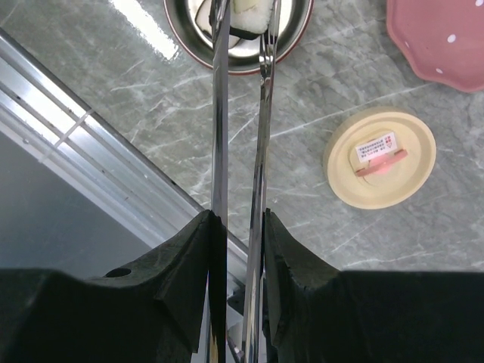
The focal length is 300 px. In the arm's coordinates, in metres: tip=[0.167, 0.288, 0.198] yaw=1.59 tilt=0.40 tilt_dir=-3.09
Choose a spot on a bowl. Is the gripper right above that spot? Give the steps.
Bowl: at (289, 45)
Going straight down, the gripper lands at: (247, 116)
Error right in the image ≈ 0.036 m
Error up in the image ≈ 0.070 m
Image right, in the arm's axes = (cos(yaw), sin(yaw)) = (cos(1.59), sin(1.59)) = (-0.019, 1.000)
Image up, in the arm's axes = (-sin(yaw), cos(yaw)) = (-1.000, -0.019)
Move = error right · image right + error up · image up = 0.036 · (-0.019, 1.000) + 0.070 · (-1.000, -0.019) = (-0.071, 0.035) m
Target = tip + move = (0.167, 0.288) + (-0.071, 0.035) = (0.096, 0.323) m
Length of the move = √((-0.071)² + 0.035²) = 0.079 m
Lined up (within 0.02 m)? 0.079 ≥ 0.02, so no
